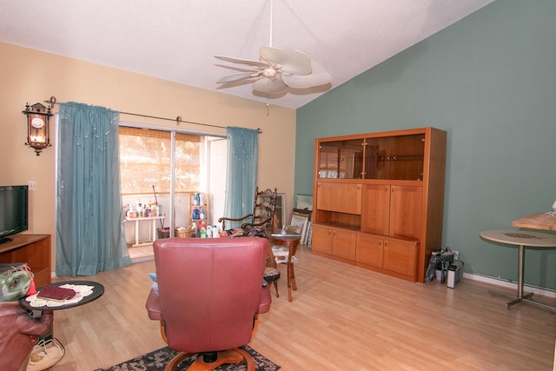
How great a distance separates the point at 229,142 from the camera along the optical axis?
211 inches

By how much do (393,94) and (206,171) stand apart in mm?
3671

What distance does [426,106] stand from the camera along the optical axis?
451 cm

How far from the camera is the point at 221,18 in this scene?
3.43 m

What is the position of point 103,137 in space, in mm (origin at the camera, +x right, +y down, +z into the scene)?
(-2238, -614, 4035)

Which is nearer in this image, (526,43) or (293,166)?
(526,43)

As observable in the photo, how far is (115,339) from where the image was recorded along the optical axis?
254 cm

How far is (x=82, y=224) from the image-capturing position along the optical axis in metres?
3.92

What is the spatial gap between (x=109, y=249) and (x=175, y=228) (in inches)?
54.0

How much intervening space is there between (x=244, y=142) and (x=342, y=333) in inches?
143

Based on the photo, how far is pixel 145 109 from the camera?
443cm

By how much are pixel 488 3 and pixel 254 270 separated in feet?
14.7

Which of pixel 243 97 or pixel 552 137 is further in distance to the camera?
pixel 243 97

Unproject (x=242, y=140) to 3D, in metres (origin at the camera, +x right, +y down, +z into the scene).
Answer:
(-0.61, -0.79, 5.46)

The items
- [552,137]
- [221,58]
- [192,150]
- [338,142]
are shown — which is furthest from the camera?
[192,150]

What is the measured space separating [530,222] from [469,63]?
269cm

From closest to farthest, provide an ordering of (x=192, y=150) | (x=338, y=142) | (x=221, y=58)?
1. (x=221, y=58)
2. (x=338, y=142)
3. (x=192, y=150)

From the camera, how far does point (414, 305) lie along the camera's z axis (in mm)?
3303

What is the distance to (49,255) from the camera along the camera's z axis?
11.0 feet

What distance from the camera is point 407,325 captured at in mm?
2854

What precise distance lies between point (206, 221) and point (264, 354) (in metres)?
4.08

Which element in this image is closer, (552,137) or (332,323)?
(332,323)

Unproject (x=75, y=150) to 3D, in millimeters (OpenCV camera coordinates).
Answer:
(-2483, -425, 3844)
